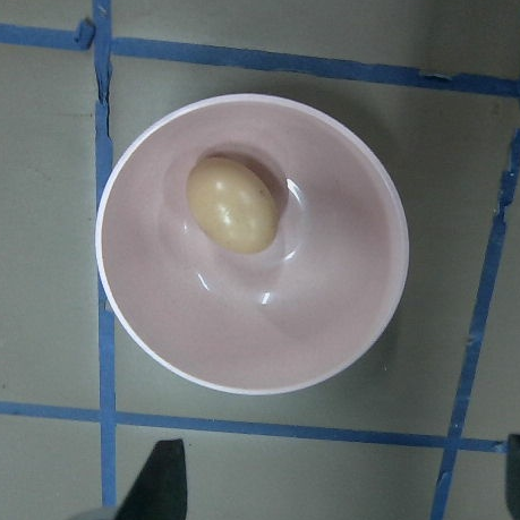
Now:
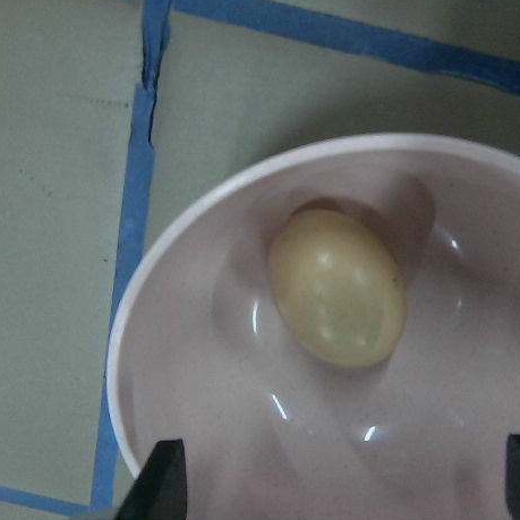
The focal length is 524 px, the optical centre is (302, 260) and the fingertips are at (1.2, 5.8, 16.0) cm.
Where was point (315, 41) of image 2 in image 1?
[199, 61]
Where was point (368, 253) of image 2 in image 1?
[246, 179]
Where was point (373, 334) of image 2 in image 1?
[258, 232]
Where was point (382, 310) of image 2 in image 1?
[261, 214]
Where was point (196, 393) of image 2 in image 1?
[156, 286]
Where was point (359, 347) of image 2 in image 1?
[251, 241]
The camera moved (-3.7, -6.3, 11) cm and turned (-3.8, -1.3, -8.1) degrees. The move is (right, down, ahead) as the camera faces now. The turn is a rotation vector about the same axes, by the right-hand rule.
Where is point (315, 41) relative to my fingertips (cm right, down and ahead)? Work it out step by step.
Same point in image 1: (199, 61)
Lens distortion: small
Without the rotation = (199, 61) rotated by (3.8, 1.3, 8.1) degrees = (241, 9)
Parallax in x = 241 - 315 = -74 px
Pixels from centre = 241 - 302 = -61 px
Depth = (focal length * move right - pixels from centre * move ahead) / parallax = (524 * (-3.7) - (-61) * 11) / (-74) = (-1938.8 - (-671)) / (-74) = -1267.8 / (-74) = 17.1 cm
Right of the camera = (x - centre x) * depth / focal length = (315 - 302) * 17.1 / 524 = 0.4 cm
Down from the camera = (y - centre y) * depth / focal length = (41 - 260) * 17.1 / 524 = -7.1 cm
From the fingertips = (right, down, depth) - fingertips = (0.4, -7.1, 17.1) - (1.2, 5.8, 16.0) = (-0.8, -12.9, 1.1) cm
Between the fingers? no
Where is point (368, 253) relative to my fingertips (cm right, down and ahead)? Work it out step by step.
Same point in image 1: (246, 179)
Lens distortion: small
Without the rotation = (246, 179) rotated by (3.8, 1.3, 8.1) degrees = (272, 137)
Parallax in y = 137 - 253 = -116 px
Pixels from centre = 137 - 260 = -123 px
Depth = (focal length * move down - pixels from centre * move ahead) / parallax = (524 * (-6.3) - (-123) * 11) / (-116) = (-3301.2 - (-1353)) / (-116) = -1948.2 / (-116) = 16.8 cm
Right of the camera = (x - centre x) * depth / focal length = (368 - 302) * 16.8 / 524 = 2.1 cm
Down from the camera = (y - centre y) * depth / focal length = (253 - 260) * 16.8 / 524 = -0.2 cm
From the fingertips = (right, down, depth) - fingertips = (2.1, -0.2, 16.8) - (1.2, 5.8, 16.0) = (0.9, -6.0, 0.8) cm
Between the fingers? no
